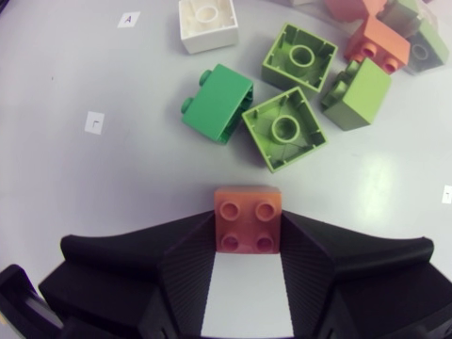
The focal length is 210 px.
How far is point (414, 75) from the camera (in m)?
0.119
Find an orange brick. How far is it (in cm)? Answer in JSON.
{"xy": [247, 219], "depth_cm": 9.3}
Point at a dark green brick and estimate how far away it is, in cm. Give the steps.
Location: (217, 104)
Edge pixels: (199, 132), (237, 72)
Apparent size = √((237 − 199)² + (132 − 72)²) = 71 px
Physical size ≈ 3.1 cm
Distance = focal length × physical size / apparent size = 210 × 3.1 / 71 = 9.2 cm
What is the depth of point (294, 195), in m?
0.121
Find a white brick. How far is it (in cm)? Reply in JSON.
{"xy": [208, 22], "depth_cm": 10.0}
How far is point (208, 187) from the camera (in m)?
0.122
